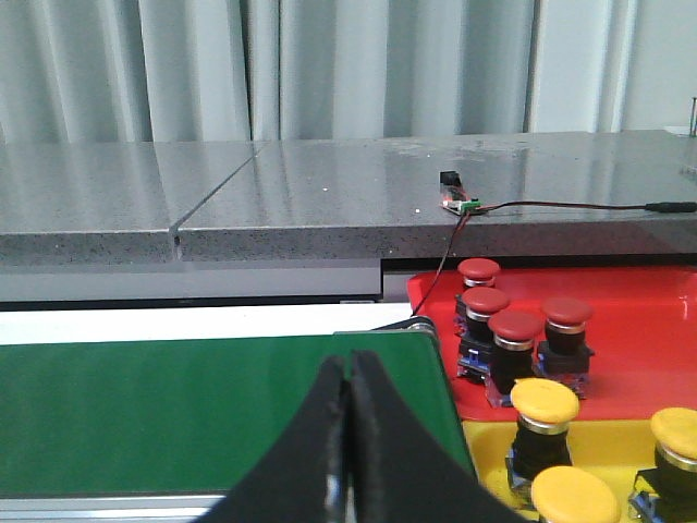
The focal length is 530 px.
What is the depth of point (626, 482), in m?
0.350
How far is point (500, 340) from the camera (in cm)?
39.4
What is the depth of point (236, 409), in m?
0.327
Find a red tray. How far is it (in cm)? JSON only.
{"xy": [643, 326], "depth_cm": 53.9}
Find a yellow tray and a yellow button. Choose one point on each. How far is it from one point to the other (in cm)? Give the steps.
Yellow tray: at (611, 449), depth ≈ 36.1 cm
Yellow button: at (567, 495), depth ≈ 24.3 cm
Gap across the image ≈ 8.1 cm
Depth gap = 36.1 − 24.3 = 11.8 cm
Total distance = √(gap across the image² + depth gap²) = √(8.1² + 11.8²) = 14.3 cm
